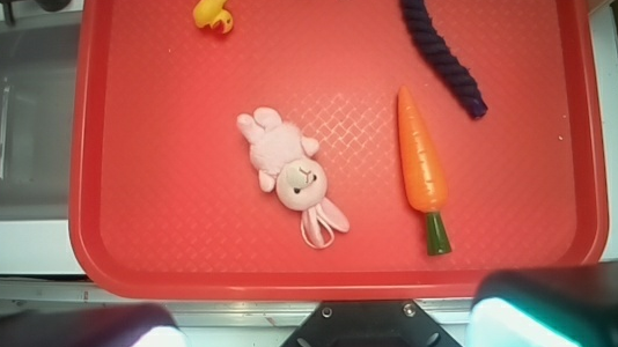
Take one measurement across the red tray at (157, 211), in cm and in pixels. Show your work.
Actual span ≈ 40.4 cm
Edge pixels: (75, 110), (598, 110)
Span in the image = 598 - 75 = 523 px
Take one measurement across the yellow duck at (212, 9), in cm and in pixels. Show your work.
Actual span ≈ 2.6 cm
Edge pixels: (196, 6), (231, 14)
Span in the image = √((231 - 196)² + (14 - 6)²) = 36 px
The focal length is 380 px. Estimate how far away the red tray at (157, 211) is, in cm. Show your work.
Distance from the camera = focal length × actual span / span in the image = 380 × 40.4 / 523 = 29.4 cm
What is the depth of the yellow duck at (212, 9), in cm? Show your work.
Distance from the camera = focal length × actual span / span in the image = 380 × 2.6 / 36 = 27.4 cm
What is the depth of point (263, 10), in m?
0.303
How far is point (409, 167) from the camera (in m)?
0.276
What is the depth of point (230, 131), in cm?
29.2
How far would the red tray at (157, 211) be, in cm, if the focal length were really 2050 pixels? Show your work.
Distance from the camera = focal length × actual span / span in the image = 2050 × 40.4 / 523 = 158.4 cm
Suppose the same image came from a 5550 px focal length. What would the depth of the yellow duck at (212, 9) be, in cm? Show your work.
Distance from the camera = focal length × actual span / span in the image = 5550 × 2.6 / 36 = 400.8 cm
